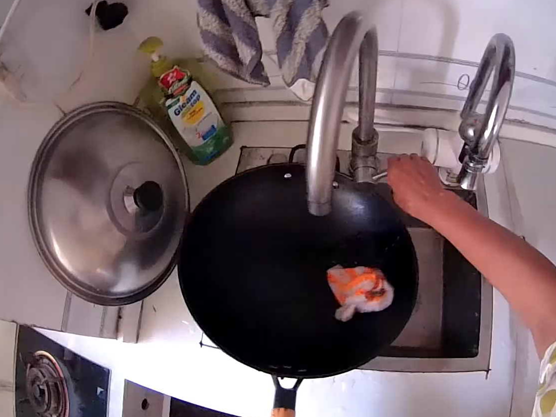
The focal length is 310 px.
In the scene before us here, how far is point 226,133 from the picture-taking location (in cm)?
62.0

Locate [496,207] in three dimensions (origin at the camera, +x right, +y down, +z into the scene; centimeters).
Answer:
(41.4, -0.5, 48.1)

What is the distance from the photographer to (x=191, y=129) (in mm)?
546

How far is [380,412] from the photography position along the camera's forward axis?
387mm

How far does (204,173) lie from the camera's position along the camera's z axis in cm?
61.7

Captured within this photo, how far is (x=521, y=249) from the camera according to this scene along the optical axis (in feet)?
0.803

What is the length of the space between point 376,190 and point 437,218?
167 millimetres

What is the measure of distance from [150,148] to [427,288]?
2.079ft

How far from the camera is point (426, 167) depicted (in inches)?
15.32

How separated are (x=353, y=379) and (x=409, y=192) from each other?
0.299m

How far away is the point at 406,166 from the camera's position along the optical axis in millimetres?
393

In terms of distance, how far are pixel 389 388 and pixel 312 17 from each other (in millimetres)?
506

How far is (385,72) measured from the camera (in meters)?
0.498

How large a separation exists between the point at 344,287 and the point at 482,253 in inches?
10.07

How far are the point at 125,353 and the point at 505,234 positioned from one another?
0.664m

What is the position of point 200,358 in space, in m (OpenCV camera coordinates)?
(-0.142, 0.262, 0.488)

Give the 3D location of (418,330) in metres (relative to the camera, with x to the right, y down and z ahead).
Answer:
(0.296, 0.259, 0.569)

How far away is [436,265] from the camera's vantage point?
628 mm
